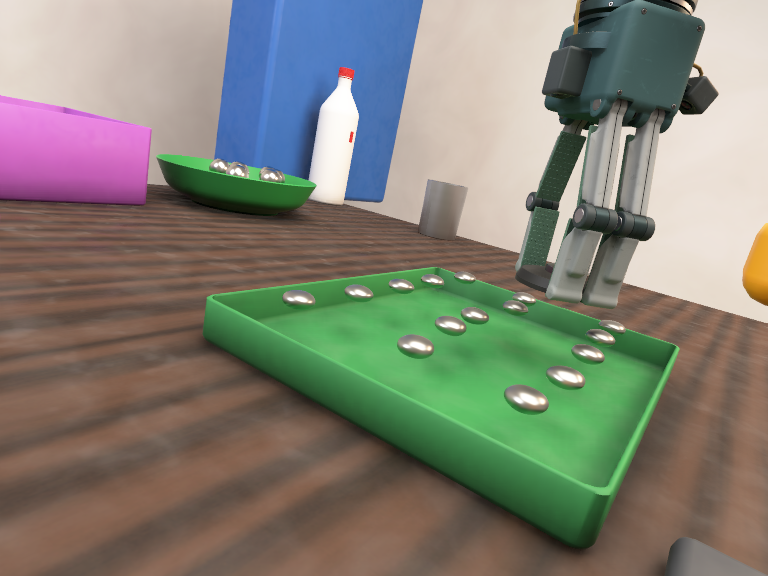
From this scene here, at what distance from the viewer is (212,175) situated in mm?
908

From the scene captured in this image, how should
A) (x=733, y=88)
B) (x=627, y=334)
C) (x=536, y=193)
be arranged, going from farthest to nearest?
(x=733, y=88)
(x=627, y=334)
(x=536, y=193)

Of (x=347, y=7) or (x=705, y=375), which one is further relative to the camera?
(x=347, y=7)

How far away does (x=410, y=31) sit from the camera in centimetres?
170.9

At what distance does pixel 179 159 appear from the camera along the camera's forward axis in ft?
3.612

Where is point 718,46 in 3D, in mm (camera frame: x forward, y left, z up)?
(1867, -1222, 882)

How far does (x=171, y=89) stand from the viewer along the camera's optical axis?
213.0 cm

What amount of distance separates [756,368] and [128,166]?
95.3 centimetres

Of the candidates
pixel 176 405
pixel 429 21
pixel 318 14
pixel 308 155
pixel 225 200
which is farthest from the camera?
pixel 429 21

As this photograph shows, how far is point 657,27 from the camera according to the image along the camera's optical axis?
0.374 meters

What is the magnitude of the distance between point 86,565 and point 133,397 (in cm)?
12.4

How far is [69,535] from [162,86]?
2.253 m

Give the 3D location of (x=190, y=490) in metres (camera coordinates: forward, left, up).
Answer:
(0.233, 0.088, -0.092)

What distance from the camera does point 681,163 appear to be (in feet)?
6.452

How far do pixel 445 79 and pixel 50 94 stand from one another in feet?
5.438

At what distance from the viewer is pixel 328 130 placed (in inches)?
55.00

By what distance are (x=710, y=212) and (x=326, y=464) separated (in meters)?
2.117

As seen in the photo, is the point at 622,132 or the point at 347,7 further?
the point at 622,132

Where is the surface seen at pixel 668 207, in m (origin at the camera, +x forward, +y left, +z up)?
(2.005, -1.116, 0.316)

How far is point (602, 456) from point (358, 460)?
0.166m

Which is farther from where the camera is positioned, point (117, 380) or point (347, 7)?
point (347, 7)

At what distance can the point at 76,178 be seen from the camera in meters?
0.770

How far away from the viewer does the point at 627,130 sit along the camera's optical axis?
206.1 cm
